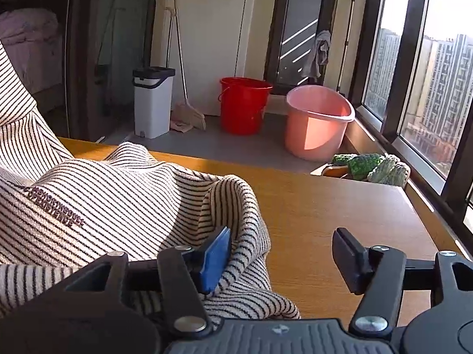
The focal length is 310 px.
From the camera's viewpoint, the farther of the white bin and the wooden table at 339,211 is the white bin.
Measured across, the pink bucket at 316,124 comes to 0.3 meters.
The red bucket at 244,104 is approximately 0.3 meters in width.
